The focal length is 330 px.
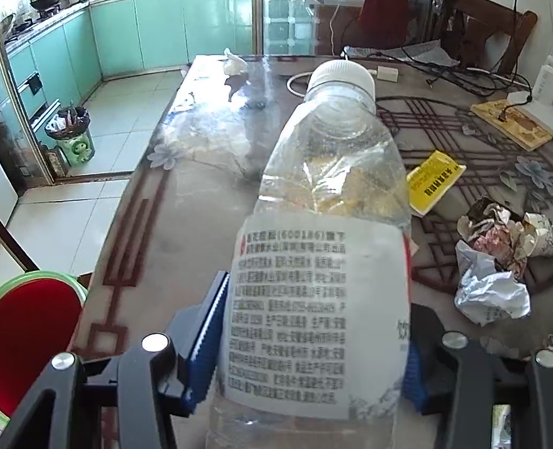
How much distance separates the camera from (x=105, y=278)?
0.31m

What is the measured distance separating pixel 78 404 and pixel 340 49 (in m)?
1.27

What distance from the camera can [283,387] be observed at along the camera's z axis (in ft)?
0.25

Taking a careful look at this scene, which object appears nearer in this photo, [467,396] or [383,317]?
[467,396]

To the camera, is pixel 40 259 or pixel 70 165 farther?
pixel 70 165

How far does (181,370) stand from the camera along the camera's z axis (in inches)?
2.95

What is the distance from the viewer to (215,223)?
354mm

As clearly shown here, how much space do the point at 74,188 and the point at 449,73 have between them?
1.75 m

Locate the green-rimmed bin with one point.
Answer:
[22, 330]

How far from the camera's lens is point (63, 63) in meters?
1.79

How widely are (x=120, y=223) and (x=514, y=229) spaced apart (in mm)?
426

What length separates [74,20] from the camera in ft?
5.84

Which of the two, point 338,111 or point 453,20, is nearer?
point 338,111

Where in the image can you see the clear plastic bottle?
[324, 265]

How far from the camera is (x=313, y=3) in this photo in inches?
39.11

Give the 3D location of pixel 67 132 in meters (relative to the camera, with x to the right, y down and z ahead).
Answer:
(-1.148, -0.462, 1.474)

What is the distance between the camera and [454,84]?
0.61 metres

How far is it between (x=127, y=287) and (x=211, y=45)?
8.419ft

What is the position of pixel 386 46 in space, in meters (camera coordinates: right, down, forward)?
(0.394, -0.650, 1.031)
